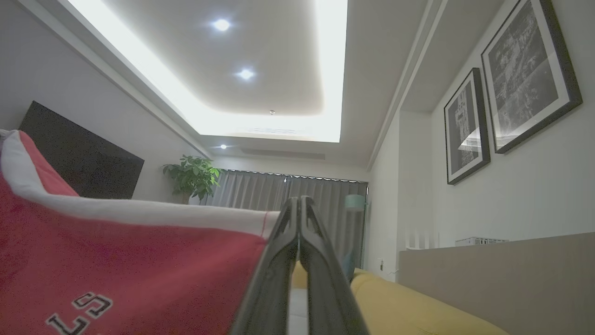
[request] the camera and point x=374, y=15 more than 350 centimeters apart?
[reply] No.
[request] How long would a straight line from point x=374, y=15 to point x=207, y=46 be, in cm? A rough figure will do. Digits only.
[reply] 156
[request] Depth of point x=70, y=105 from the viewer, in cm? A rough figure will do. Digits only.
[reply] 216
[request] What distance is point x=207, y=46 from the camera at, in cm? A rough figure will do. Digits only.
[reply] 220
[request] Checking: how far is point x=142, y=43 from my camera right now, in cm? A rough figure will do. Digits only.
[reply] 227
[request] Of the two, point x=225, y=154 and point x=361, y=111, which one is farther back?
[reply] point x=225, y=154
[request] How far do you reckon point x=225, y=154 is from point x=361, y=111, in cm? A rough figure will do. Digits only.
[reply] 286
